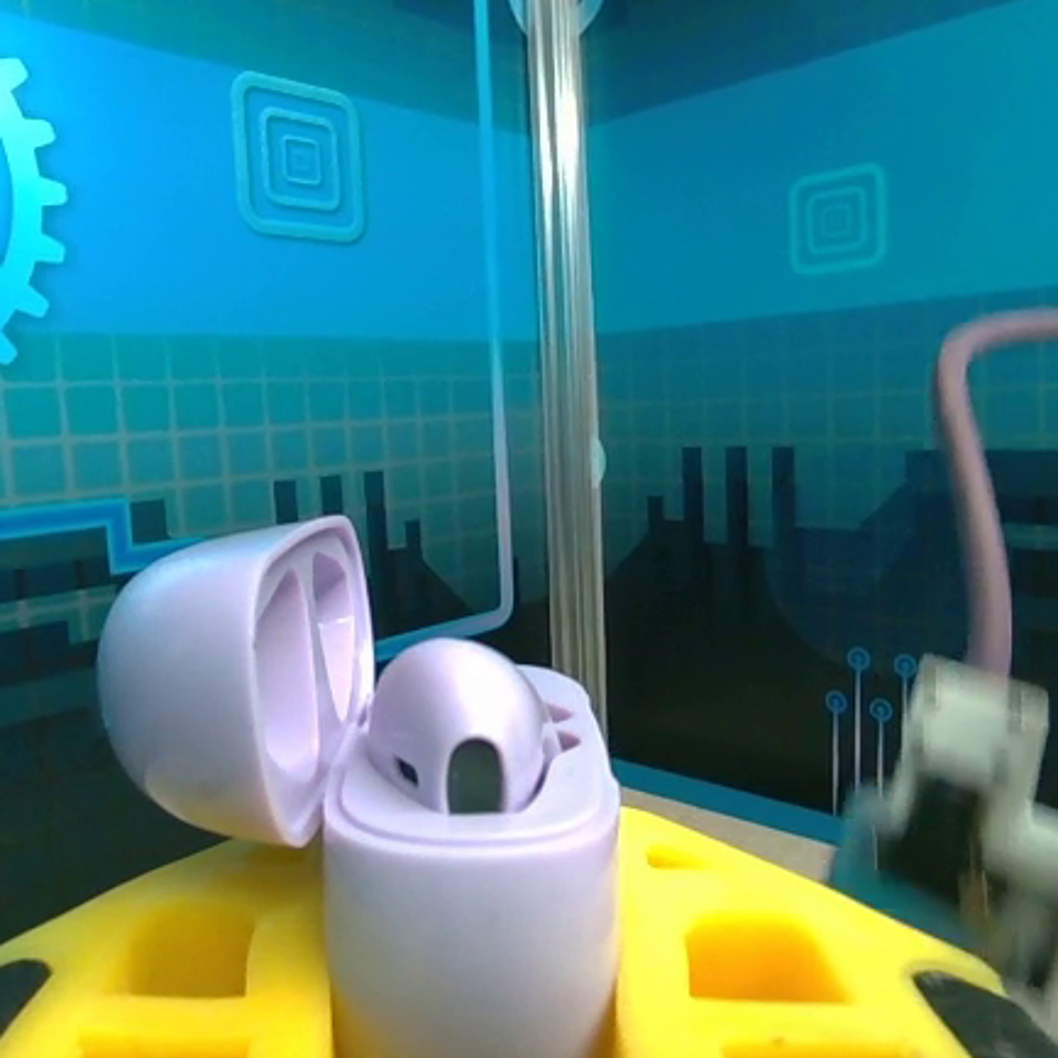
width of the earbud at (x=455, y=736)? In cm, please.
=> About 1.2 cm.
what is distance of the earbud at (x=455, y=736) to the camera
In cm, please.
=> It's 6.0 cm away.
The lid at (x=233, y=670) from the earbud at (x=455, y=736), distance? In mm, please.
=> approx 16 mm
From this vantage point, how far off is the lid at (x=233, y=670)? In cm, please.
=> Close to 6.5 cm.
